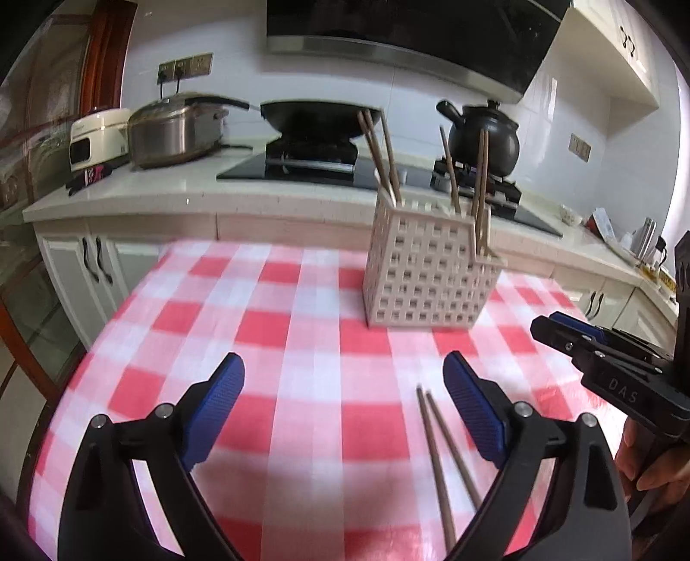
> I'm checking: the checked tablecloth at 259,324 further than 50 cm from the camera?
no
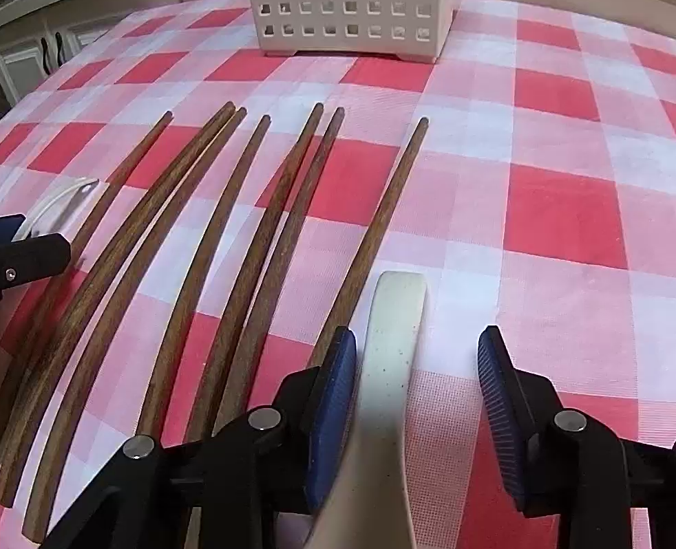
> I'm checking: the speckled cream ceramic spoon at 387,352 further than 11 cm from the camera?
yes
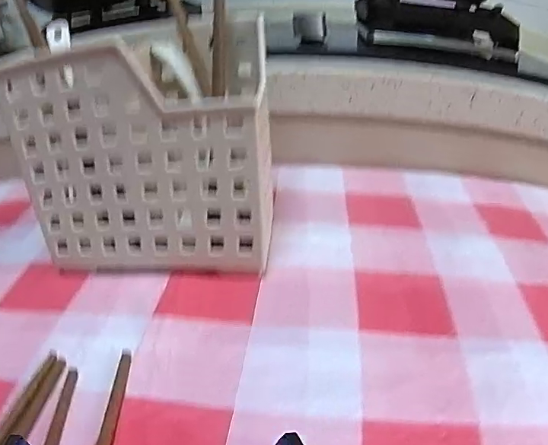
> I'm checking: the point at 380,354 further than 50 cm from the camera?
no
